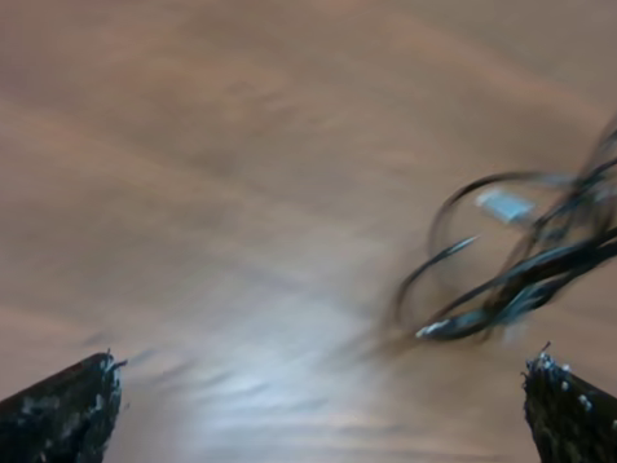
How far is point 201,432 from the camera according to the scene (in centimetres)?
31.6

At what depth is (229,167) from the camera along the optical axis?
0.410 metres

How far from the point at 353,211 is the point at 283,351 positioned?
156mm

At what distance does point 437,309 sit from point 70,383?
1.228 ft

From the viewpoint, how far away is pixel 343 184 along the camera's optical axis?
438mm

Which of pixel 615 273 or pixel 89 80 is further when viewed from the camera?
pixel 615 273

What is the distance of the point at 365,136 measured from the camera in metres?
0.471

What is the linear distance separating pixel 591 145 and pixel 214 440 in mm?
613

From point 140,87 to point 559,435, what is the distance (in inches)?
17.33

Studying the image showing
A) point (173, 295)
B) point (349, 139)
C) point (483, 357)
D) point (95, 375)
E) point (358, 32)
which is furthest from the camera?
point (358, 32)

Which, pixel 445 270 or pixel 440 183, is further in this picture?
pixel 440 183

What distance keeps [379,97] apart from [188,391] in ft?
1.238

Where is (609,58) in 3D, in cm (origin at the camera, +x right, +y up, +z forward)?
(43.3, 24.8, 57.6)

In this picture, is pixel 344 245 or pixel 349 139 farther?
pixel 349 139

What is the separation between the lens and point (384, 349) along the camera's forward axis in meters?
0.378

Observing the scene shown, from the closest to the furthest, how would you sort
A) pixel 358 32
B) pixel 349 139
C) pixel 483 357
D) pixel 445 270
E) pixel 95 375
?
pixel 95 375, pixel 483 357, pixel 445 270, pixel 349 139, pixel 358 32

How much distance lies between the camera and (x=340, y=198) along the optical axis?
0.430 m

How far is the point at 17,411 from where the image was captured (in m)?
0.068

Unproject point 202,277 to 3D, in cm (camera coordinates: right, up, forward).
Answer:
(-8.9, -3.9, 36.2)

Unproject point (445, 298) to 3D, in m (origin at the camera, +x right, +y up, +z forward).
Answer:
(0.138, -0.067, 0.416)

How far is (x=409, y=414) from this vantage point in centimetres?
36.1

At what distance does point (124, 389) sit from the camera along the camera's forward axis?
31.5 centimetres

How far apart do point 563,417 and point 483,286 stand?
1.246 feet
